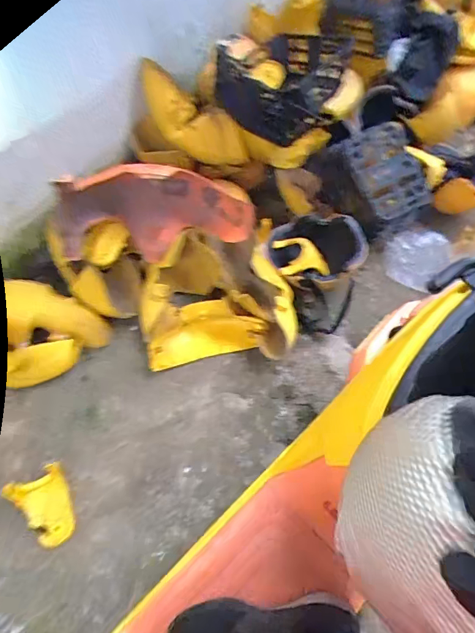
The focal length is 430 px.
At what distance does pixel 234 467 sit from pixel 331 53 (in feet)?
3.954

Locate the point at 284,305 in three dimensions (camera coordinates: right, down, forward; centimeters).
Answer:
(12.3, -2.8, 111.1)

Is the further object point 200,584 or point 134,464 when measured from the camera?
point 134,464

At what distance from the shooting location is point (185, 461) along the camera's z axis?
1048mm

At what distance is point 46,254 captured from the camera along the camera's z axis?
3.872ft

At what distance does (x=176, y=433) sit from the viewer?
1.081 metres

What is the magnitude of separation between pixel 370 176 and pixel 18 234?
3.242 ft

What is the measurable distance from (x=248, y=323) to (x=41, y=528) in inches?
26.70

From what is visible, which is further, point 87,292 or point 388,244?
point 388,244

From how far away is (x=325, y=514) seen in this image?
0.708 metres

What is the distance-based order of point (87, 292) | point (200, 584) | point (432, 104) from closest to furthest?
point (200, 584) → point (87, 292) → point (432, 104)

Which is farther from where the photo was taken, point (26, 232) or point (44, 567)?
point (26, 232)

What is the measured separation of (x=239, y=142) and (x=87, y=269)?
1.760 feet

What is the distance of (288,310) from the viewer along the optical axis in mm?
1112

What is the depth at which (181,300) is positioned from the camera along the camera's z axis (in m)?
1.280

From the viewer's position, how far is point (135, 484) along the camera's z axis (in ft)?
3.324

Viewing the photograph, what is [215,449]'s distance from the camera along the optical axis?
1.070m

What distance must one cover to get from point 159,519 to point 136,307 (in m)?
0.567

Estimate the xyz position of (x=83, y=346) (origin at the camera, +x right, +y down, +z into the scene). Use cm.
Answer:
(-40.5, 8.0, 113.1)

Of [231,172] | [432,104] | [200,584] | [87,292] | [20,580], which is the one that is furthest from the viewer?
[432,104]

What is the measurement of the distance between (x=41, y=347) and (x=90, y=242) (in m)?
0.284

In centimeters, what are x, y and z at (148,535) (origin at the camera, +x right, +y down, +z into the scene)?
(-20.1, 49.6, 97.1)

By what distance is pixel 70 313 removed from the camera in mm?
1113
